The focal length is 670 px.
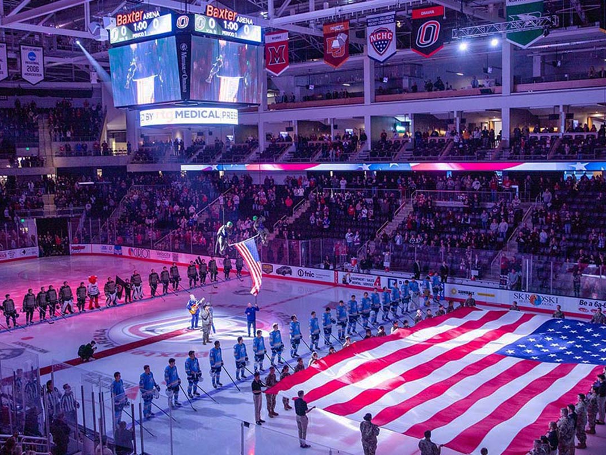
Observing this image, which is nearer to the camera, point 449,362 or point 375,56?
point 449,362

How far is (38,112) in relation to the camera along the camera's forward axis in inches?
2025

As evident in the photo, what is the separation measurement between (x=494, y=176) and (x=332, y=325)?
15.9 metres

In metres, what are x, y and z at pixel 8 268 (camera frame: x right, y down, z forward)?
(-16.16, 2.23, 37.00)

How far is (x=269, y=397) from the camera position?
601 inches

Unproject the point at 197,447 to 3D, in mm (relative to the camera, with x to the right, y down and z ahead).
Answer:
(-1932, 4026, 12300)

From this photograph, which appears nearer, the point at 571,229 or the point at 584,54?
the point at 571,229

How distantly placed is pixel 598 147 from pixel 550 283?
945cm

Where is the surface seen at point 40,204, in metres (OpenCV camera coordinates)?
(-16.55, -1.45, 42.53)

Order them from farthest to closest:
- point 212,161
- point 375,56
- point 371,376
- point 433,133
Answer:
1. point 212,161
2. point 433,133
3. point 375,56
4. point 371,376

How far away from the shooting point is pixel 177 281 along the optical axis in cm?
2987

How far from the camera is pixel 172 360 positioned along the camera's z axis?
50.9ft

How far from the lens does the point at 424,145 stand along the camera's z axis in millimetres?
37133

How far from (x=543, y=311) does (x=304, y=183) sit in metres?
20.2

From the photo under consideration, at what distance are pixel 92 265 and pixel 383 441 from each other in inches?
1083

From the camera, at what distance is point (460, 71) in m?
44.4

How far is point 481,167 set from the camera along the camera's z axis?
112ft

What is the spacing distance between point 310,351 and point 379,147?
21.2 meters

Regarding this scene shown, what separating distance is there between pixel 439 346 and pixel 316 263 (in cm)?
1403

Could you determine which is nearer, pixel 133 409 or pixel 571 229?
pixel 133 409

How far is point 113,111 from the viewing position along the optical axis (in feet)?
176

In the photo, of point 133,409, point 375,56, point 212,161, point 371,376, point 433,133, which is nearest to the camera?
point 133,409

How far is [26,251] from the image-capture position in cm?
4031
